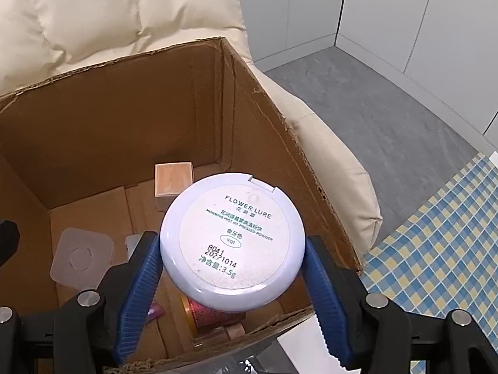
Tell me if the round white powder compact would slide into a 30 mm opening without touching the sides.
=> No.
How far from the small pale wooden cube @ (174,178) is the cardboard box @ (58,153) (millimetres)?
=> Best guess: 156 mm.
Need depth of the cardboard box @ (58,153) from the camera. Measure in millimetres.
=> About 343 mm from the camera.
